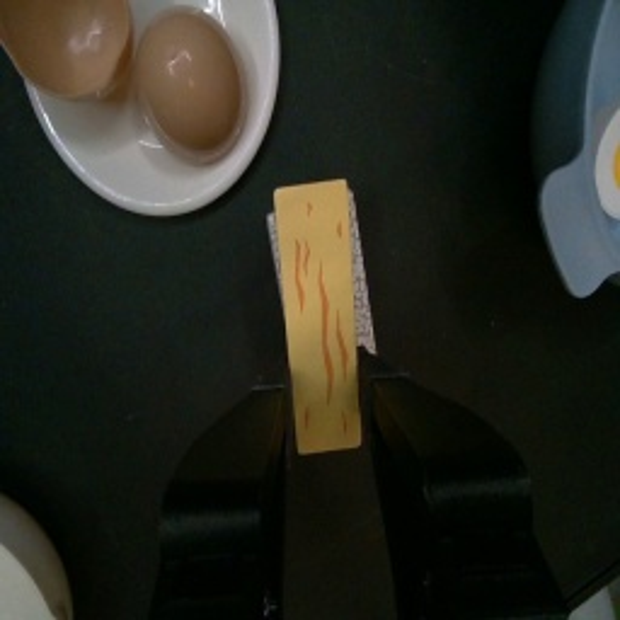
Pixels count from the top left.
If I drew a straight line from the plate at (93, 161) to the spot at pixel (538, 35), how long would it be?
Looks like 224 mm.

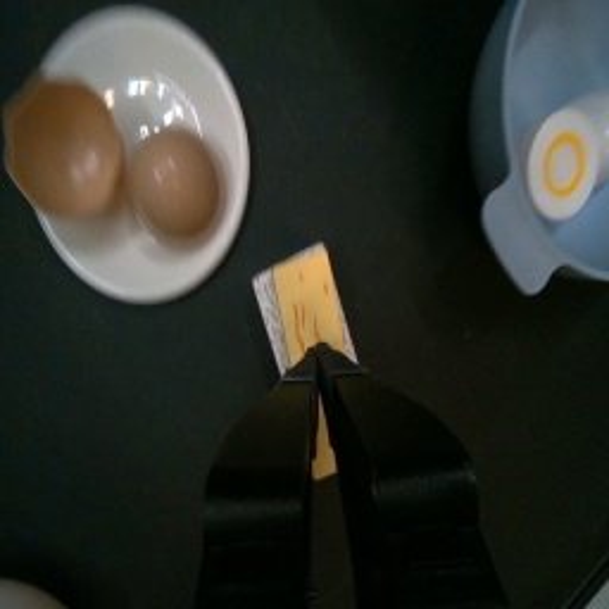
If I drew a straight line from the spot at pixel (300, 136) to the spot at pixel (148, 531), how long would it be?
Looks like 179 mm.

